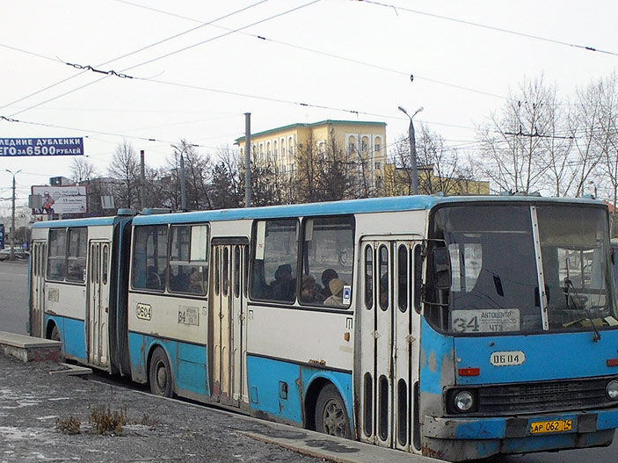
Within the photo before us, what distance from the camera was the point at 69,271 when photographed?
17384 millimetres

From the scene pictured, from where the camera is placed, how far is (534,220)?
8412 mm

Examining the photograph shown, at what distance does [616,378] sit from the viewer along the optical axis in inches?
336

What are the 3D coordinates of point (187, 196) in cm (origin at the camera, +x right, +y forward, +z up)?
(-685, 5294, 198)

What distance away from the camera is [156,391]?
13.8 m

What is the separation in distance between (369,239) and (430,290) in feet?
3.84

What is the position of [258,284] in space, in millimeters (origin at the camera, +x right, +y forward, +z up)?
(-605, 11049, -628)

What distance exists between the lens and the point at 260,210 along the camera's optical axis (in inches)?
446

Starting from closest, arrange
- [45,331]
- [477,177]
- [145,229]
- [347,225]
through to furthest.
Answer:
[347,225]
[145,229]
[45,331]
[477,177]

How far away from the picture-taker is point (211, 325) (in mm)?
12165

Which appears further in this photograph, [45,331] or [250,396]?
[45,331]

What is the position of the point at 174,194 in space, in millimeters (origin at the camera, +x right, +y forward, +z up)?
(-6569, 45787, 1798)

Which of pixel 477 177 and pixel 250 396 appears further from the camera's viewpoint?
pixel 477 177

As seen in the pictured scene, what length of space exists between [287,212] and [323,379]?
2074 millimetres

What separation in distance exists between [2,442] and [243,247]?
13.9 ft

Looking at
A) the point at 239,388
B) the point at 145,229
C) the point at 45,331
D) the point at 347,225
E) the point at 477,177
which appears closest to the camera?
the point at 347,225

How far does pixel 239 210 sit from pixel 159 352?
3060 millimetres

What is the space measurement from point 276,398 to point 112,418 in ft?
7.56

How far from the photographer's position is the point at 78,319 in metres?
16.9

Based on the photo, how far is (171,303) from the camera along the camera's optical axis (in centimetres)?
1334

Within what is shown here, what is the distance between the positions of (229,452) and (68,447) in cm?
135

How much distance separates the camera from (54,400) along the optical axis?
34.8 ft
